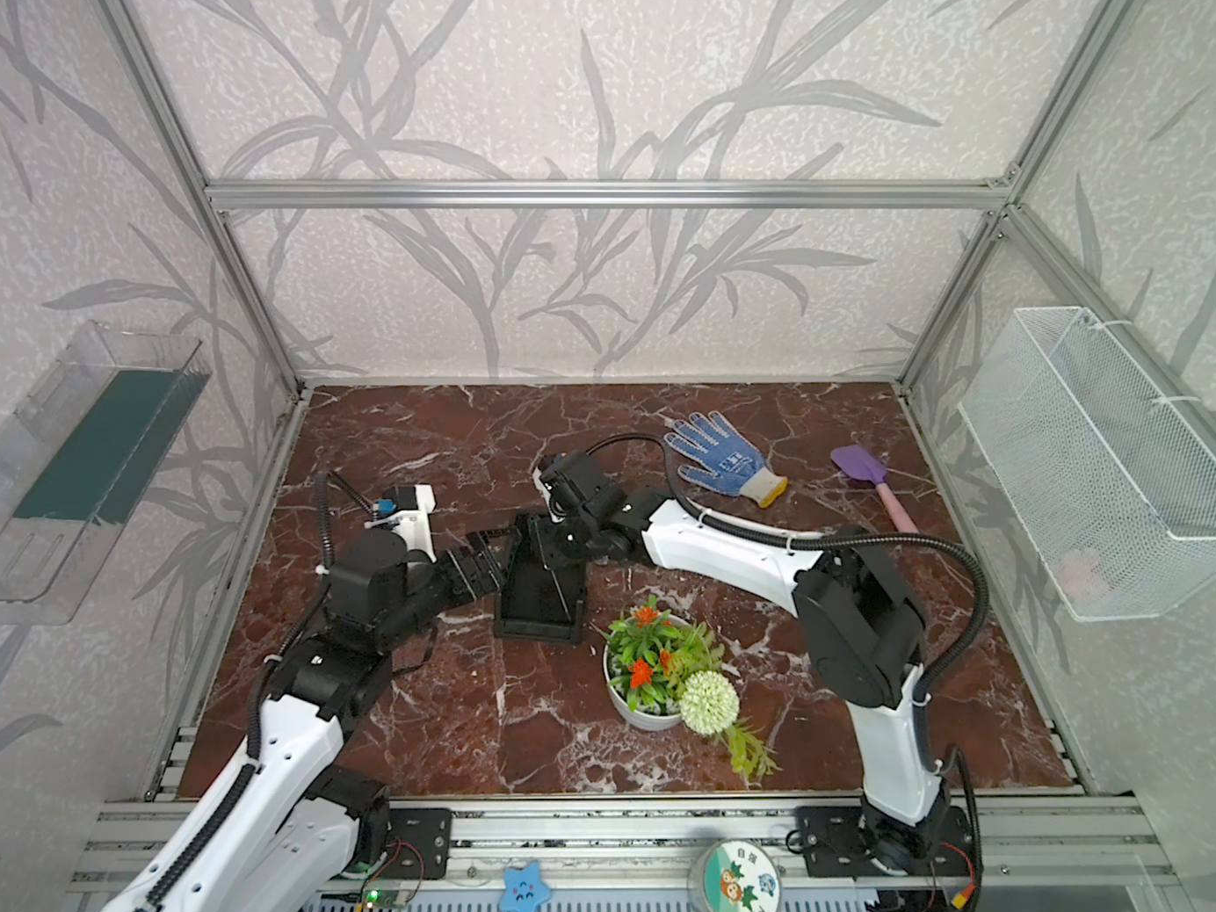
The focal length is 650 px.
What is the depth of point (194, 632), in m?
0.965
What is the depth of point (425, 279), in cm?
110.5
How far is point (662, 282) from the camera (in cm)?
112.3
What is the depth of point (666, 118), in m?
0.908
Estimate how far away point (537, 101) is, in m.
0.884
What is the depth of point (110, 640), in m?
0.796
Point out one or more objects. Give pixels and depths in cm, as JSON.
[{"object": "black plastic bin", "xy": [540, 598], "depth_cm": 96.7}, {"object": "potted artificial flower plant", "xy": [661, 676], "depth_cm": 72.4}, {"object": "aluminium front rail", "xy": [494, 828], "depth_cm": 77.3}, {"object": "blue dotted work glove", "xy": [732, 466], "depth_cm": 110.8}, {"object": "purple pink silicone spatula", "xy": [855, 459], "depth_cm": 111.2}]
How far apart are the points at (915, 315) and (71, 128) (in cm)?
127.6
